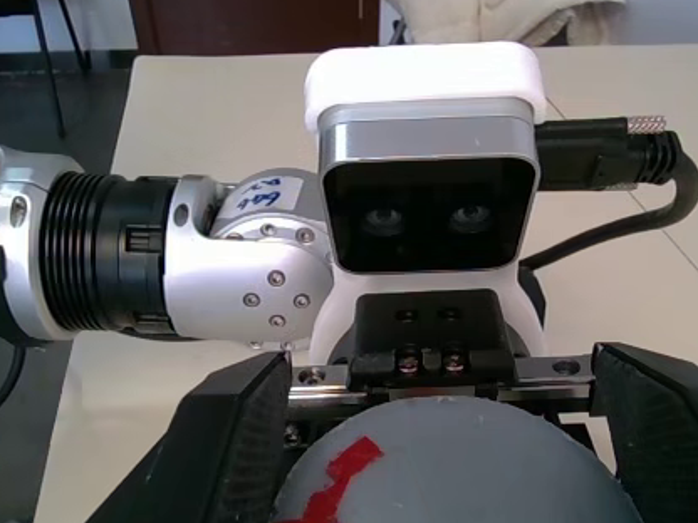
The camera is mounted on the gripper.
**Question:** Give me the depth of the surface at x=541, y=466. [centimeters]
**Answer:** 8.4 cm

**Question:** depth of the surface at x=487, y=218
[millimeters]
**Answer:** 131 mm

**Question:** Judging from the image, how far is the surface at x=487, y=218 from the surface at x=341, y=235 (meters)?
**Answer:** 0.029 m

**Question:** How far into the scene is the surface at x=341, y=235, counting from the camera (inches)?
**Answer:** 5.4 in

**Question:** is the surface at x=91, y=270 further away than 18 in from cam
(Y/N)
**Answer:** N

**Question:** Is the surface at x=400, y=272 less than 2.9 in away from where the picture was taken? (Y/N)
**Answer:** N

